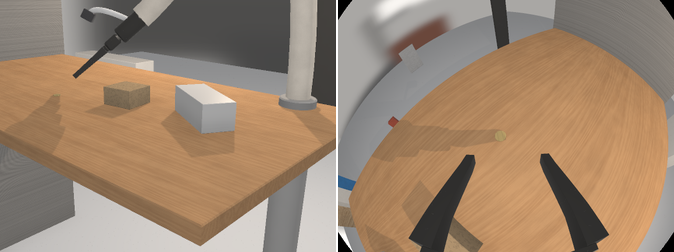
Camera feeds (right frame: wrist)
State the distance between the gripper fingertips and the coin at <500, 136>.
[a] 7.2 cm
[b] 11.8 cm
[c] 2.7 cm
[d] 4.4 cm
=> a
